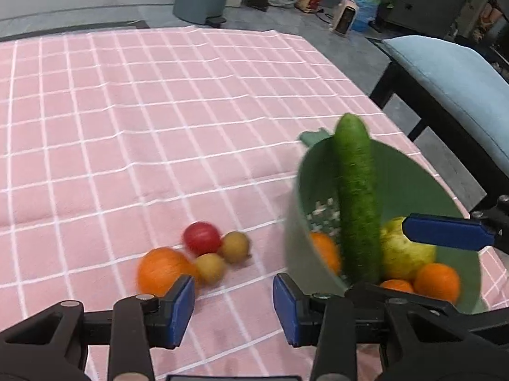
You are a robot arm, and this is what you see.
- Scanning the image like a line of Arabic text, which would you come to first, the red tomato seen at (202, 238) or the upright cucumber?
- the upright cucumber
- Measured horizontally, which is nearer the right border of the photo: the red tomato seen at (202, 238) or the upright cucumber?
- the upright cucumber
